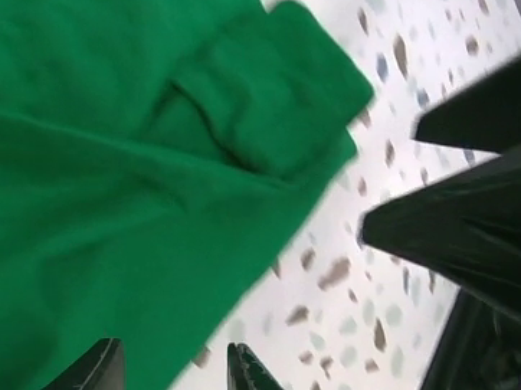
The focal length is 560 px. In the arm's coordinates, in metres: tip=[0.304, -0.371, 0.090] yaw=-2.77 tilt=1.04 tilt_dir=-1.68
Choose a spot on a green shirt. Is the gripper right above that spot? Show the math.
Green shirt: pixel (23, 169)
Going straight down, the gripper lands at: (61, 331)
Gap right in the image ≈ -0.017 m
Gap up in the image ≈ 0.056 m
Image right, in the arm's axes = (cos(yaw), sin(yaw)) = (cos(-2.77), sin(-2.77)) = (-0.932, -0.363)
Image up, in the arm's axes = (-sin(yaw), cos(yaw)) = (0.363, -0.932)
Move = gap right × image right + gap up × image up = -0.017 × (-0.932, -0.363) + 0.056 × (0.363, -0.932) = (0.036, -0.046) m
Goal = tip + move = (0.304, -0.371) + (0.036, -0.046) = (0.340, -0.417) m
Distance to move = √(0.036² + (-0.046)²) = 0.058 m
Lined up (within 0.02 m)? 0.058 ≥ 0.02, so no
